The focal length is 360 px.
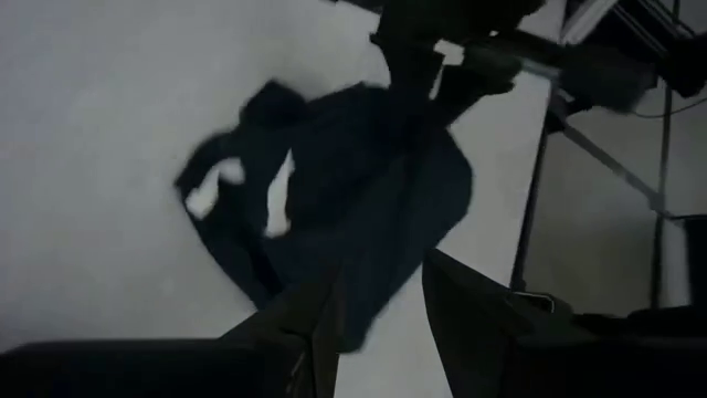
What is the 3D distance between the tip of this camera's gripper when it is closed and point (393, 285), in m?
0.19

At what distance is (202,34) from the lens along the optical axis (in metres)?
0.26

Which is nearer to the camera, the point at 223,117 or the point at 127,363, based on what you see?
the point at 127,363

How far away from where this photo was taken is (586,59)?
15.8 cm

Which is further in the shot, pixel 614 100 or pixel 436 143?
pixel 436 143

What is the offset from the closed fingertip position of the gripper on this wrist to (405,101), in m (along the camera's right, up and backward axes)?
(0.021, 0.082, -0.113)

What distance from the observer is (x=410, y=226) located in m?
0.30

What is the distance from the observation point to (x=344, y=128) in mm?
286

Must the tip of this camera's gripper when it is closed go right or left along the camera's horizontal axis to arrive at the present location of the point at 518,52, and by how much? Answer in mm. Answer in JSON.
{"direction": "right", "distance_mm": 70}

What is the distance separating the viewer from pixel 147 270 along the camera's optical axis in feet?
0.74

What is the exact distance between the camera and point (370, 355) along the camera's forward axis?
277 millimetres

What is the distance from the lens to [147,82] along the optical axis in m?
0.24

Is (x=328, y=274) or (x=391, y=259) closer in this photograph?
(x=328, y=274)

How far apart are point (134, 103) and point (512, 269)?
0.34m

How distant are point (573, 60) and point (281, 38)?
21.6 cm

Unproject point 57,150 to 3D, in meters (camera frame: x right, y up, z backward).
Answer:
(-0.181, 0.031, -0.215)

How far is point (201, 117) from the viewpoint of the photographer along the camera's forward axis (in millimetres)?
253

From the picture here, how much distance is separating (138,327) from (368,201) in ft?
0.58

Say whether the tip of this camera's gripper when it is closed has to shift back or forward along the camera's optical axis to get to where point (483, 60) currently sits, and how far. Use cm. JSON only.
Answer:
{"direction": "forward", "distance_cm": 7.3}

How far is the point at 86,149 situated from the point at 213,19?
13.0cm

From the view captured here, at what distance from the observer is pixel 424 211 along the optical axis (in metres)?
0.31

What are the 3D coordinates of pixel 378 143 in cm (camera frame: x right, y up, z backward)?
(1.8, 4.9, -29.3)

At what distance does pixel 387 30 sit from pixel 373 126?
0.338ft

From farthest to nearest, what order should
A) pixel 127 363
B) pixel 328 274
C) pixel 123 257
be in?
pixel 123 257 > pixel 328 274 > pixel 127 363

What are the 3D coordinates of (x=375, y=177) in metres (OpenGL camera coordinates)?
(0.015, 0.020, -0.289)

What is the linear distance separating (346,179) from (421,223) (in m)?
0.08

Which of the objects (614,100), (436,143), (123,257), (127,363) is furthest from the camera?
(436,143)
